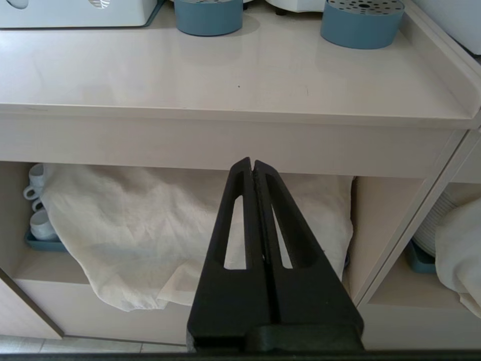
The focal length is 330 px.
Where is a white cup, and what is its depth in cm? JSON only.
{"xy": [42, 229], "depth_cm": 78.8}
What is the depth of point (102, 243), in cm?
75.5
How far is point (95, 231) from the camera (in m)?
0.744
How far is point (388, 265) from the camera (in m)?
0.610
